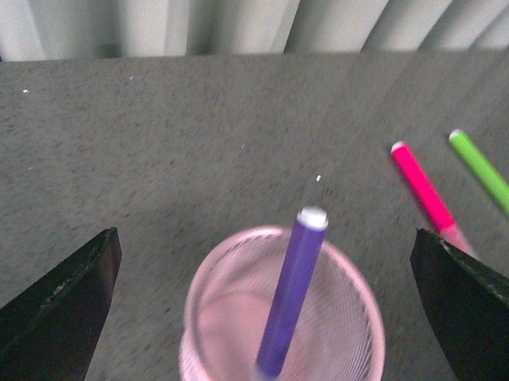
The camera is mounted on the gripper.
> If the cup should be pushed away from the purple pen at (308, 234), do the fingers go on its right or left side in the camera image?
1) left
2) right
2
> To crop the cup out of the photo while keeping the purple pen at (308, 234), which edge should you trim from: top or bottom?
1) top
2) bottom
2
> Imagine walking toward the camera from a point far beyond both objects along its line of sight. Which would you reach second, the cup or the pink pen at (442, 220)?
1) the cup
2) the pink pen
1
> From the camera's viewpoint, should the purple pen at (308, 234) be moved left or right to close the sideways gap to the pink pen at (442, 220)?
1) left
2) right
2
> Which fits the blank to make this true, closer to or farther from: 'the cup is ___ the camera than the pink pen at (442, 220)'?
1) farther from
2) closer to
2
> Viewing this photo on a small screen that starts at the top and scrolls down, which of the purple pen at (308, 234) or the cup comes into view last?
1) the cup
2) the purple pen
1
